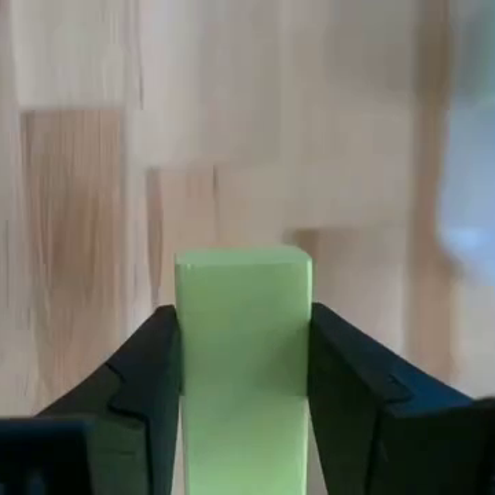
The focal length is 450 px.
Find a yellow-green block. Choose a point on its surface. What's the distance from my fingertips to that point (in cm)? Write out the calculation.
Where the fingertips would meet: pixel (237, 323), depth ~ 10.9 cm
Yellow-green block: pixel (242, 288), depth ~ 9.1 cm
Ahead = object depth - fingertip depth = 9.1 - 10.9 = -1.8 cm
Right of the fingertips ~ -0.1 cm
Down from the fingertips ~ -1.0 cm
Total distance = sqrt(ahead**2 + right**2 + down**2) = sqrt((-1.8)**2 + (-0.1)**2 + (-1.0)**2) = 2.1 cm
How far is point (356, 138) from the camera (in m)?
0.151
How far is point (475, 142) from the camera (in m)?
0.149
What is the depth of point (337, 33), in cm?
14.7
